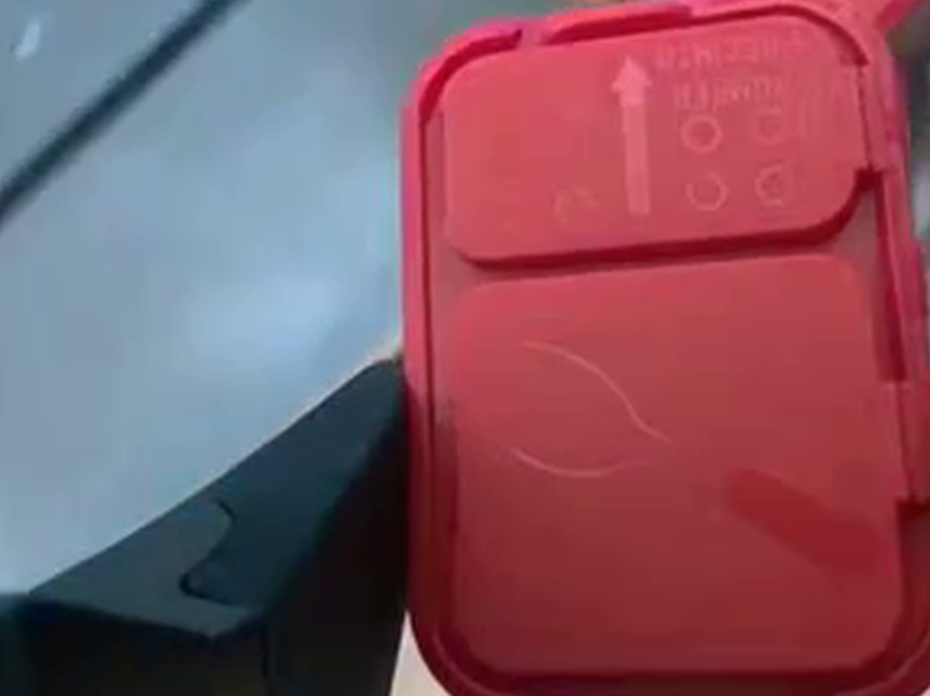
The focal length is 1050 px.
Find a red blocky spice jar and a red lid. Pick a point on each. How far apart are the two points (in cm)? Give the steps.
Red blocky spice jar: pixel (669, 370), depth ≈ 9.0 cm
Red lid: pixel (669, 157), depth ≈ 9.4 cm
Offset in the image plane ≈ 1.9 cm
Depth offset = 9.4 - 9.0 = 0.4 cm
Total distance = √(offset in the image plane² + depth offset²) = √(1.9² + 0.4²) = 1.9 cm
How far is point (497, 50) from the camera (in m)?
0.10
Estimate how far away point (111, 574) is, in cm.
6.3
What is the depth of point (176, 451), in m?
1.34
